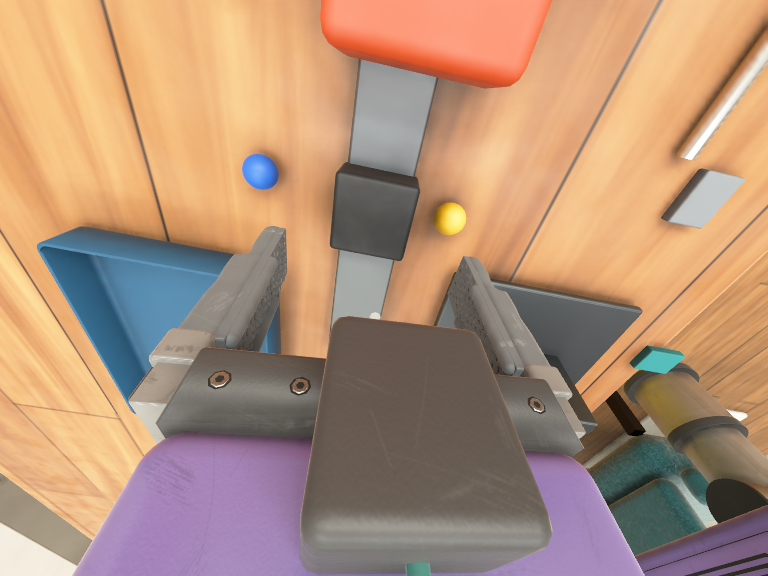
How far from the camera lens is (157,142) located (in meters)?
0.186

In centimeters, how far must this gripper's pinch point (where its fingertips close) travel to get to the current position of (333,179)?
7.7

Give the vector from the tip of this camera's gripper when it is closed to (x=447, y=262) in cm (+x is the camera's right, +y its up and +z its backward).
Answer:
(5.7, 0.7, -6.8)

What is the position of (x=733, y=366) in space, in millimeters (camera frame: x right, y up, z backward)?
(1967, -442, -1577)

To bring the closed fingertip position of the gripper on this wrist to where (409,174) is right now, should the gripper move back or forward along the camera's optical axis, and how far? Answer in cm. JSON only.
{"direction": "forward", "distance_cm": 2.2}

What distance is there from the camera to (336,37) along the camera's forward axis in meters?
0.115

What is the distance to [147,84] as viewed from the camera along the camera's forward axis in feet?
0.551

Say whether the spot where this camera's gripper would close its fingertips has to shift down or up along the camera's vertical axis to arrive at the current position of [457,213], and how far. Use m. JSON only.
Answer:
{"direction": "up", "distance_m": 0.035}

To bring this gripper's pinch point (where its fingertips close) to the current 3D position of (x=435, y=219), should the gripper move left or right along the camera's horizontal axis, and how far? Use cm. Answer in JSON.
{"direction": "right", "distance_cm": 4.1}

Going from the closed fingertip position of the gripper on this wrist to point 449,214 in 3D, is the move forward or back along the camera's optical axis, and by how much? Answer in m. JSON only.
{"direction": "forward", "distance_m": 0.026}

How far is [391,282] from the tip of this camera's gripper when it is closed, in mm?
83

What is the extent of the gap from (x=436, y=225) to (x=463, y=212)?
0.019 metres

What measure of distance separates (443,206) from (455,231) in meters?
0.019

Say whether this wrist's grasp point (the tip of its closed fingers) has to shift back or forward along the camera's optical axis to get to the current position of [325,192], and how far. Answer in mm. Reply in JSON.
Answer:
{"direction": "forward", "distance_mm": 41}

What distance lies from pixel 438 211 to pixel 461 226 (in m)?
0.018

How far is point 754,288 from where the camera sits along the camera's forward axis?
1292 mm

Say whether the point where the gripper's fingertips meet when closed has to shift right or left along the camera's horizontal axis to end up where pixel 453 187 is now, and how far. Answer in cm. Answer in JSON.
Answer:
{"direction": "right", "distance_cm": 5.3}

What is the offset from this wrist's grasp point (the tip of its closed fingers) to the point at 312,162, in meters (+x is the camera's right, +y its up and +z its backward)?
(-0.042, 0.070, -0.030)

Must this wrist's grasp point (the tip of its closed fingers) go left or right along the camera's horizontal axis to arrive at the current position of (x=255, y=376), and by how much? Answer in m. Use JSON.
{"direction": "left", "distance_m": 0.025}

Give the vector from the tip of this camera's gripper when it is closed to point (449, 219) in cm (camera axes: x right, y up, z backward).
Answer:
(4.9, 3.1, -2.7)
